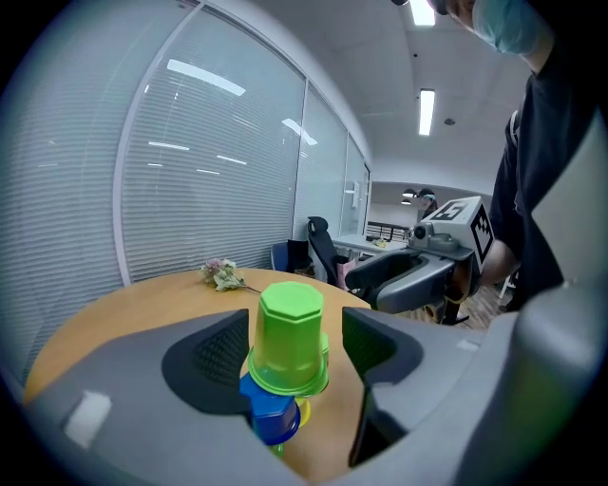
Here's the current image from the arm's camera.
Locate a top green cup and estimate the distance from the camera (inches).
x=288, y=337, 2.7 inches
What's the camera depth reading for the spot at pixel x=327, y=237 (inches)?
Approximately 56.3 inches
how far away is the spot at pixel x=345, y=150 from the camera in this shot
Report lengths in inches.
Approximately 73.2 inches
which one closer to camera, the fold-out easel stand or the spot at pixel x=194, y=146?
I don't see any fold-out easel stand in this image.
